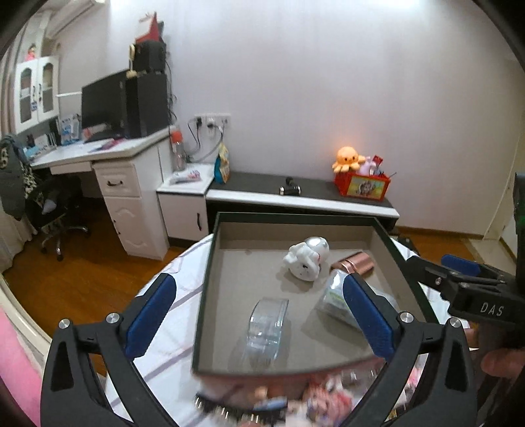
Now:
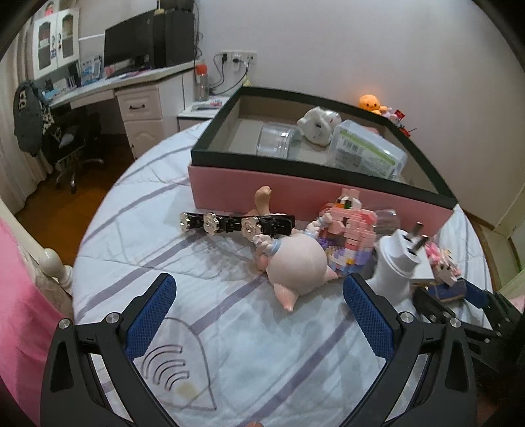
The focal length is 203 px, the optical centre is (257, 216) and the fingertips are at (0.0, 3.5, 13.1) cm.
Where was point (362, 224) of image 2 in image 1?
[340, 408]
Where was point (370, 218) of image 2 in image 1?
[348, 401]
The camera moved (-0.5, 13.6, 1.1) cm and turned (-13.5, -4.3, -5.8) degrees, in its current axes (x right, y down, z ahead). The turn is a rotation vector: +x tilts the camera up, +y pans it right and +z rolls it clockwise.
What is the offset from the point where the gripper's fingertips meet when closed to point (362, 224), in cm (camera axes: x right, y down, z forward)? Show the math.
In image 1: (340, 408)
Lens distortion: too large to triangulate
Depth by eye ≈ 12.0 cm
Right of the camera ≈ 6.8 cm
Down from the camera ≈ 0.5 cm
Offset = (right, down, depth) − fingertips = (6.8, 0.5, 12.0) − (0.0, 3.5, 13.1) = (6.8, -3.0, -1.1) cm
Between the fingers? no
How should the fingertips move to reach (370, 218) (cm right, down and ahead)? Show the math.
In image 1: (348, 401)
Lens distortion: too large to triangulate
Depth by eye ≈ 12.1 cm
Right of the camera ≈ 7.6 cm
Down from the camera ≈ 0.1 cm
Offset = (right, down, depth) − fingertips = (7.6, 0.1, 12.1) − (0.0, 3.5, 13.1) = (7.6, -3.4, -1.0) cm
Between the fingers? no
